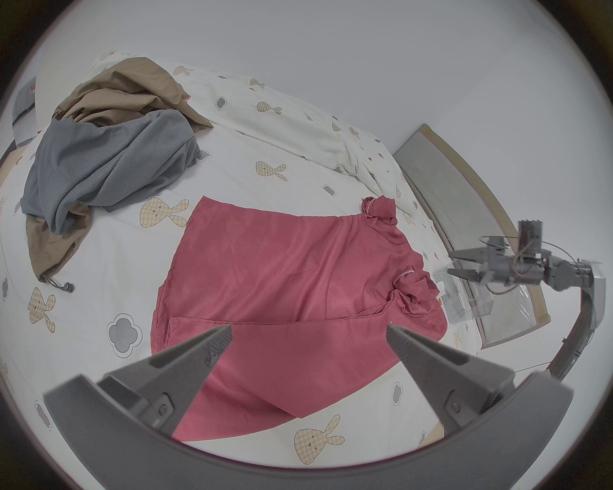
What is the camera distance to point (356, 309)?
273mm

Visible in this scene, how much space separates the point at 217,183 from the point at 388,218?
1.465 feet

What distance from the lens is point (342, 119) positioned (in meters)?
0.849

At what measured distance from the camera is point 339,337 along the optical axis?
22.5 centimetres

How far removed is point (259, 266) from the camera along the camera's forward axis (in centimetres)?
23.7

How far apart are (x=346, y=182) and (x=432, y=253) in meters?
0.500

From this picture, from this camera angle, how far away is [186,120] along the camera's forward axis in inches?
8.81

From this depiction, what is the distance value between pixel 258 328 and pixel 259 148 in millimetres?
437

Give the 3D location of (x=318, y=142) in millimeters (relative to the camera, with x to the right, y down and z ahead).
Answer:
(41, -339, 488)

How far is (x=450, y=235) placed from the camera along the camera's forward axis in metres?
0.804

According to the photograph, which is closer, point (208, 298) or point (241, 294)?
point (208, 298)

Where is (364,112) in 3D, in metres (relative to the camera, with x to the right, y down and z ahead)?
(0.363, -0.831, 0.827)

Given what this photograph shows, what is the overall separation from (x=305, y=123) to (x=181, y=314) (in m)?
0.578

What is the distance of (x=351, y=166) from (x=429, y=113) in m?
1.090

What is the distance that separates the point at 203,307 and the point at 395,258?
1.384 feet

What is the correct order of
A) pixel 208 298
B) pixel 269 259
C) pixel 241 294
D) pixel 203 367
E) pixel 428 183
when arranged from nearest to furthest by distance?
1. pixel 203 367
2. pixel 208 298
3. pixel 241 294
4. pixel 269 259
5. pixel 428 183

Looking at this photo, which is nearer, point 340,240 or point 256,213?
point 256,213

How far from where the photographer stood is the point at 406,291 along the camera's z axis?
34.0cm

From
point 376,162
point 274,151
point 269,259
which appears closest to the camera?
point 269,259

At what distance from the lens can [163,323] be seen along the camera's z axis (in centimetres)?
14.1

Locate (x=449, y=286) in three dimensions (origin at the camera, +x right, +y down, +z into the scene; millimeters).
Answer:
(543, 154, 496)

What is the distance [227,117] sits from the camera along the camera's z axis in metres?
0.399

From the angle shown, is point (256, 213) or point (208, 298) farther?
point (256, 213)
